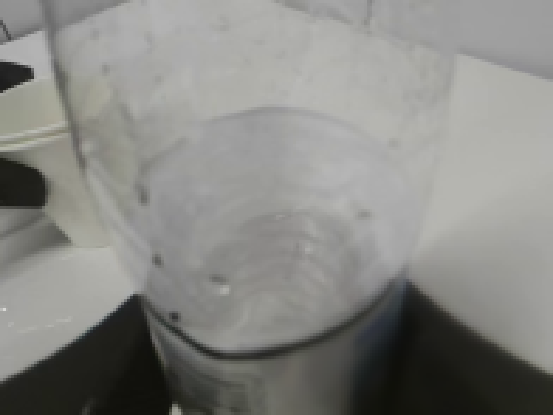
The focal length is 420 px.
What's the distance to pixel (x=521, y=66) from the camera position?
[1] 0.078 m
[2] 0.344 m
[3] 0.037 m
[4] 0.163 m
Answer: [2] 0.344 m
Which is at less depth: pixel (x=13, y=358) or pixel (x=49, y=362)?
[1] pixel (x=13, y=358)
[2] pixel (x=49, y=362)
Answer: [2] pixel (x=49, y=362)
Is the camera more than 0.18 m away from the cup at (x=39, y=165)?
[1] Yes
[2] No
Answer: [1] Yes
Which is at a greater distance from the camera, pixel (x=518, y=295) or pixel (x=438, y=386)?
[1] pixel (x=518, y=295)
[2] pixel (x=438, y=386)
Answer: [1] pixel (x=518, y=295)
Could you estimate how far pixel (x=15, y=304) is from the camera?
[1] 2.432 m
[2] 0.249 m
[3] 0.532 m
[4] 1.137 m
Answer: [2] 0.249 m
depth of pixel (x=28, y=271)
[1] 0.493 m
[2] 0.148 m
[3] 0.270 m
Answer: [3] 0.270 m
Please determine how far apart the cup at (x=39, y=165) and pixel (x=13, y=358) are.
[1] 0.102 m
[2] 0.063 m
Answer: [1] 0.102 m
